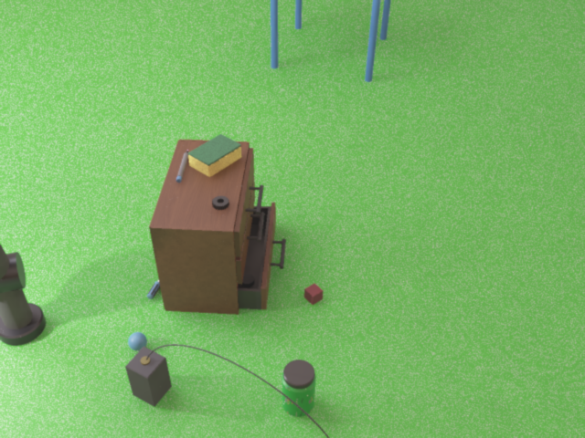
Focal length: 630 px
- Can you tell me which is farther away, pixel (166, 33) or the gear seen at (220, 200)?
- Pixel (166, 33).
- Give me the range from the camera to the sponge seen at (215, 155).
- Estimated at 151 cm.
- Identify the one closer to the camera: pixel (149, 106) or the ball seen at (137, 341).
- The ball seen at (137, 341) is in front.
- distance camera the block seen at (313, 294)
- Its depth is about 155 cm.
- Find how much deeper pixel (511, 237) is than pixel (154, 366) in this image.
- That's about 47 cm.
- Tell me whether pixel (283, 374) is closer to the camera than pixel (264, 265). Write 1 for yes and 0 for no.
- 1
- Please report the distance between the lens and pixel (262, 218).
- 160 cm or so.
